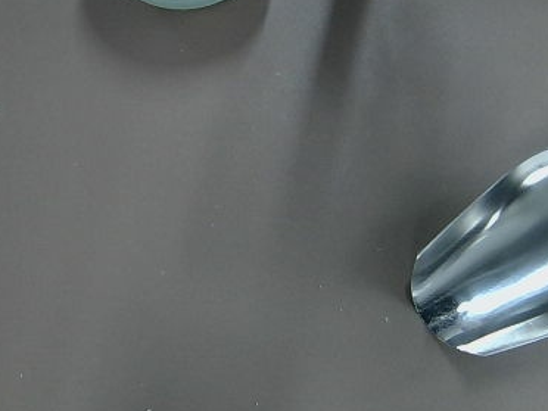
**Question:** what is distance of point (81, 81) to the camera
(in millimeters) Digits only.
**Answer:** 464

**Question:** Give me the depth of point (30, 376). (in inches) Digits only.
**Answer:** 16.1

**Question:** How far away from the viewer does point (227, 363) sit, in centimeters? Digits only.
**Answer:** 41.3

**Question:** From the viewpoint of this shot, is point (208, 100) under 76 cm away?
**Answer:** Yes

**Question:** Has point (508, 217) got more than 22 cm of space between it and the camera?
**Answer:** Yes

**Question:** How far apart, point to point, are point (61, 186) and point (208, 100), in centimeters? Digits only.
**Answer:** 11.4

